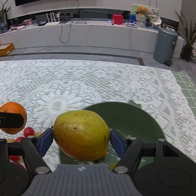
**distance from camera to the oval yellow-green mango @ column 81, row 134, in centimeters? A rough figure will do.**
Looks like 12 cm.

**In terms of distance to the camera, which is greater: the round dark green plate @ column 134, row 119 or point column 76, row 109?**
Point column 76, row 109 is further away.

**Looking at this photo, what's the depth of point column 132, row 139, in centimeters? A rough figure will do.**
Its depth is about 10 cm.

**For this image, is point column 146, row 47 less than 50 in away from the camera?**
no

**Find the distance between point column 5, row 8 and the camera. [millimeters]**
Close to 1393 mm.

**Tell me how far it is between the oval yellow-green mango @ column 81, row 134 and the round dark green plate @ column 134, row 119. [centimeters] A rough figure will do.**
About 19 cm.

